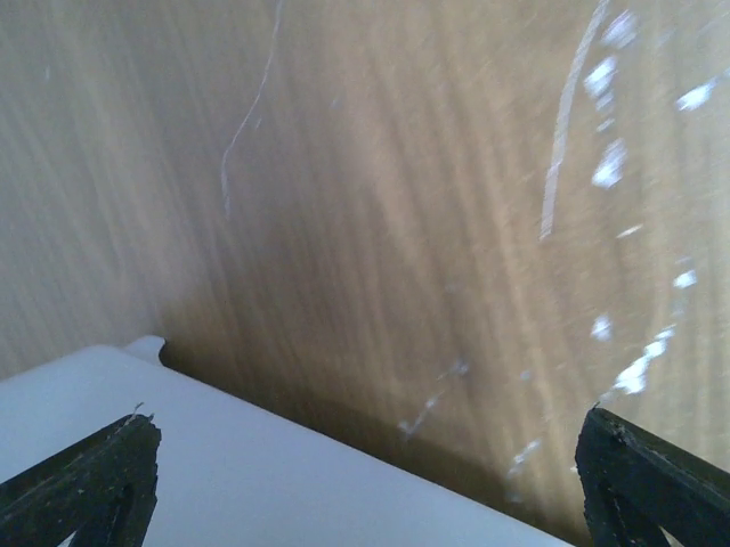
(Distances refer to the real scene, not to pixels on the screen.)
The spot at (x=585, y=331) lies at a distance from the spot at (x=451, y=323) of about 4.4 cm.
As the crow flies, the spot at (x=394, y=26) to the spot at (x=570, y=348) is 11.6 cm.
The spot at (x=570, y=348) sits 14.7 cm from the camera.
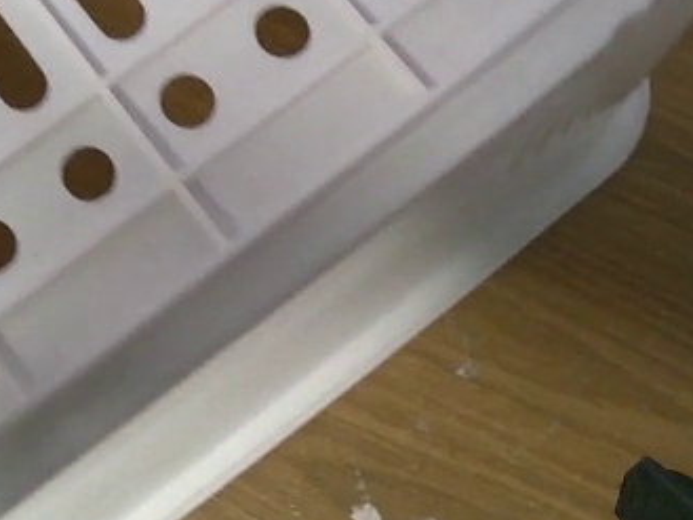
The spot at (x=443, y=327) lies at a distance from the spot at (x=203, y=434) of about 8.2 cm.
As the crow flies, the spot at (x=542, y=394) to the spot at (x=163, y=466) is 11.9 cm.
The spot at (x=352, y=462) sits 25.9 cm from the camera.
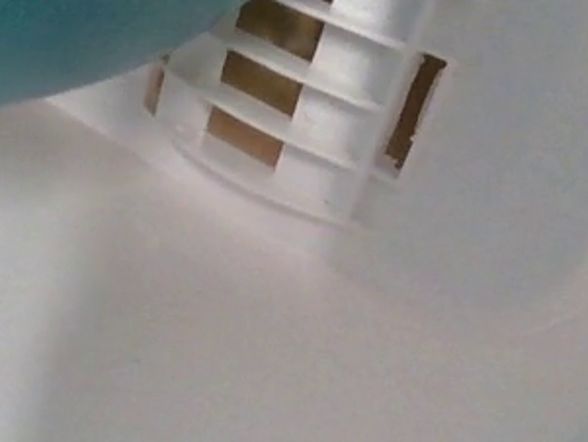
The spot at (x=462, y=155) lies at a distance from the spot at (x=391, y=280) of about 4.0 cm.
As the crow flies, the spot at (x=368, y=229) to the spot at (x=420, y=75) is 4.4 cm.
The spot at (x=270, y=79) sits 21.5 cm from the camera.
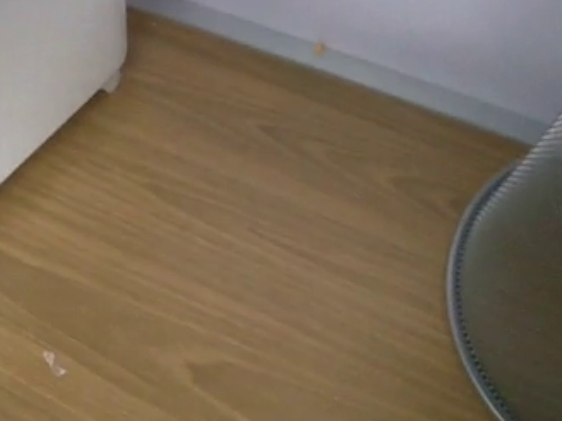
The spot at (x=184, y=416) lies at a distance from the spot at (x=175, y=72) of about 24.2 cm.
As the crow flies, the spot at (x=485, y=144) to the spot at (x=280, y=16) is 16.5 cm.
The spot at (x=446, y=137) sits 46.4 cm from the camera.
